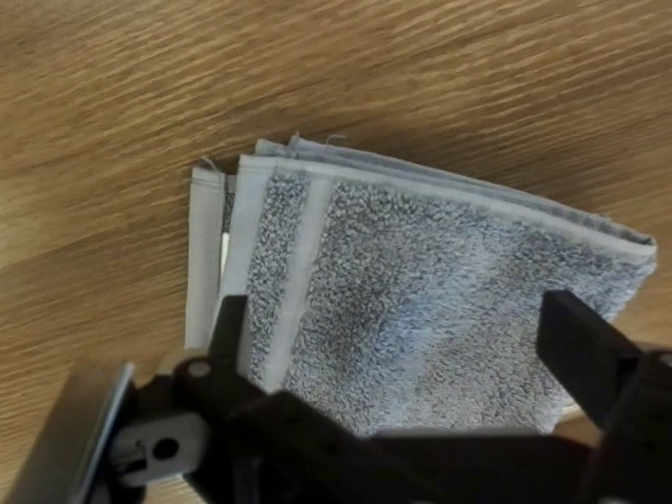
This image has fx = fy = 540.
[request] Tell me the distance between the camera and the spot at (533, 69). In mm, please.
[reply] 231 mm
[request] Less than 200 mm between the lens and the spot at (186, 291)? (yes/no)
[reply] no
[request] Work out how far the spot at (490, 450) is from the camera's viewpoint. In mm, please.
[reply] 93 mm
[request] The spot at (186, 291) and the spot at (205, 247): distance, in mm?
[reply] 32 mm
